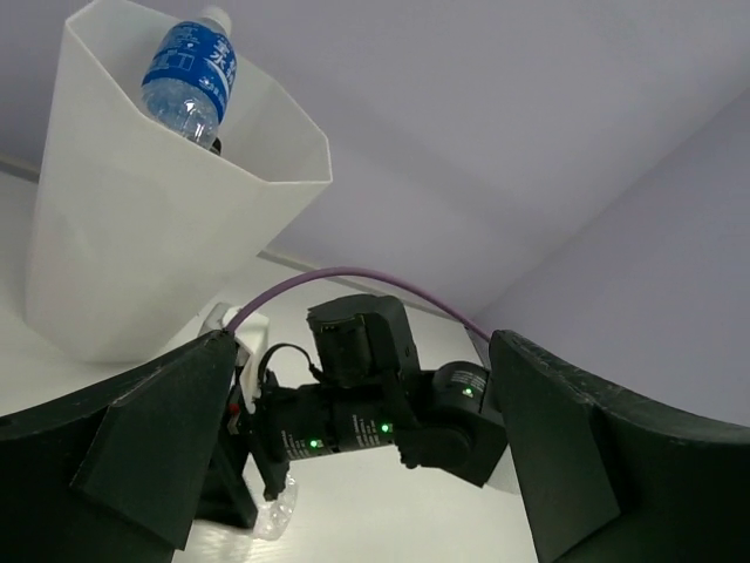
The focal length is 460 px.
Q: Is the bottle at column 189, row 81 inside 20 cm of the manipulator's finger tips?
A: no
